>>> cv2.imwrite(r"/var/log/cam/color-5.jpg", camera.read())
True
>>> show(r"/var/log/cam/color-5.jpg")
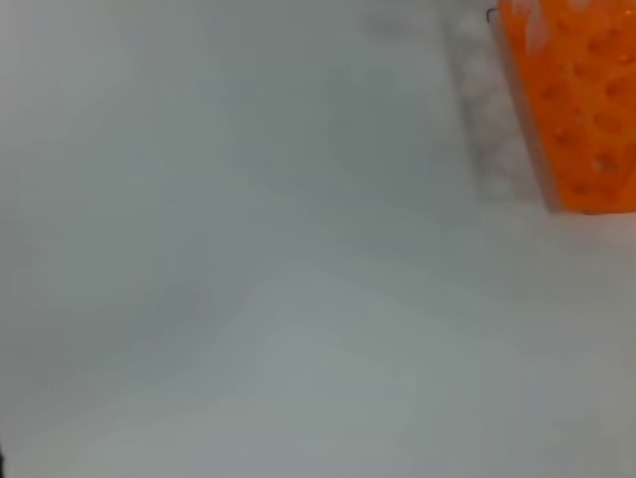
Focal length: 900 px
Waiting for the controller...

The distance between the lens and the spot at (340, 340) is forty-two centimetres.
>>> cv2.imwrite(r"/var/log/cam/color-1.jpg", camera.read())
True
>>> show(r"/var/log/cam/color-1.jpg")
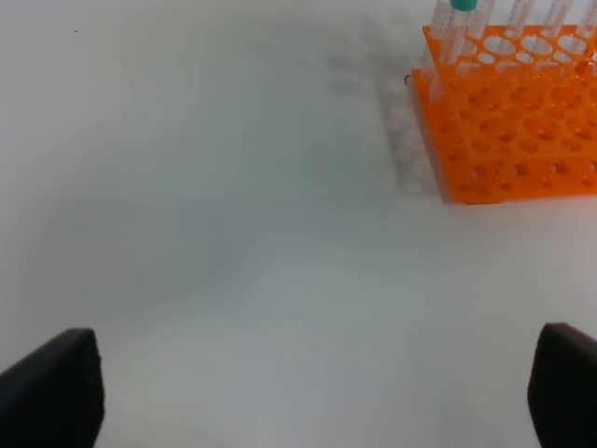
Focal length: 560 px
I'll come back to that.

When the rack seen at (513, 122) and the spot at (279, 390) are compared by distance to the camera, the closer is the spot at (279, 390).
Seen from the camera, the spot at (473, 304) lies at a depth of forty-two centimetres.
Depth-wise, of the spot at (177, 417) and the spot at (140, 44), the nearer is the spot at (177, 417).
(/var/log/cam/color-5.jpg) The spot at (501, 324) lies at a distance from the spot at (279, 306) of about eleven centimetres.
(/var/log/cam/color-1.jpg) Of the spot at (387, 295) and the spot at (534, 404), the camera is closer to the spot at (534, 404).
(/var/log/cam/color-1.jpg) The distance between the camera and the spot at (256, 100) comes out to fifty-four centimetres.
